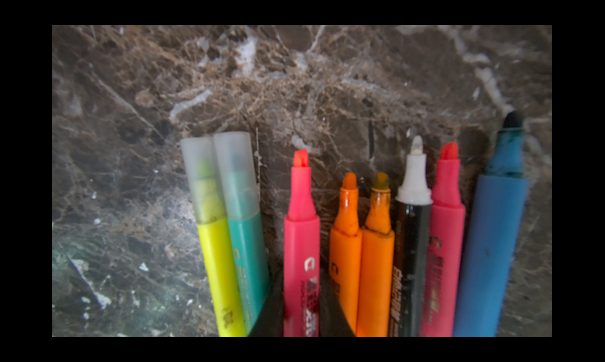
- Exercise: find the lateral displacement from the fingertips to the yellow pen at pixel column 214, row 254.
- left: 40 millimetres
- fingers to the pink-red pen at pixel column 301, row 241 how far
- about 40 millimetres
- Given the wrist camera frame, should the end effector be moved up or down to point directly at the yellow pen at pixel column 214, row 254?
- up
